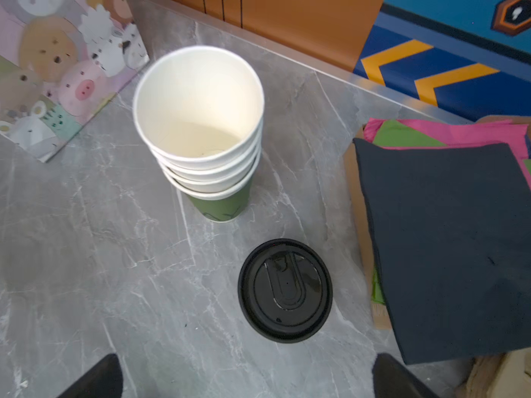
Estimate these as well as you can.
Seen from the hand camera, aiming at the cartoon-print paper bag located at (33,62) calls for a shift up.
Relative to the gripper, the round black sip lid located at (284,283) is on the right.
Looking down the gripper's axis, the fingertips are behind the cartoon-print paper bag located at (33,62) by twenty-five centimetres.
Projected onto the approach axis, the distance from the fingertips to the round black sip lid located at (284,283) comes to twelve centimetres.
